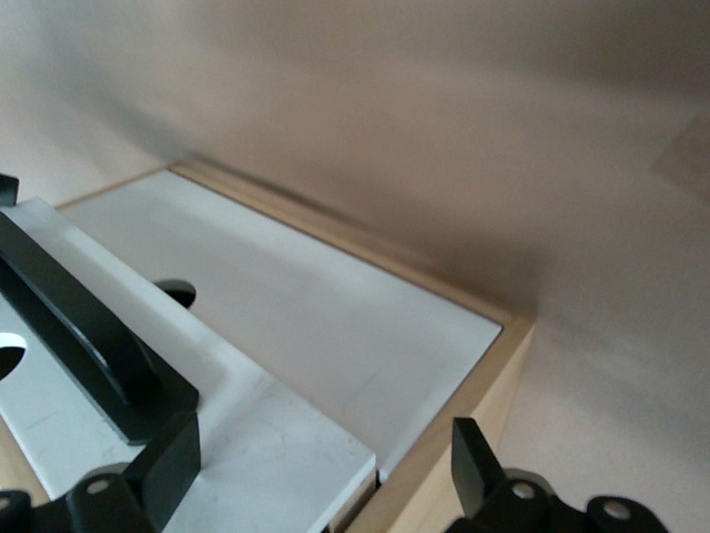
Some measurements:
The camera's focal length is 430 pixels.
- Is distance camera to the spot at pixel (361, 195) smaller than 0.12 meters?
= no
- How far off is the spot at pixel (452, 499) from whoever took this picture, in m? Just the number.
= 0.205
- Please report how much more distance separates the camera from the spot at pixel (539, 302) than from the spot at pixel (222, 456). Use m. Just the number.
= 0.059
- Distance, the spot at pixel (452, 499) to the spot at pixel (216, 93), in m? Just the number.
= 0.285
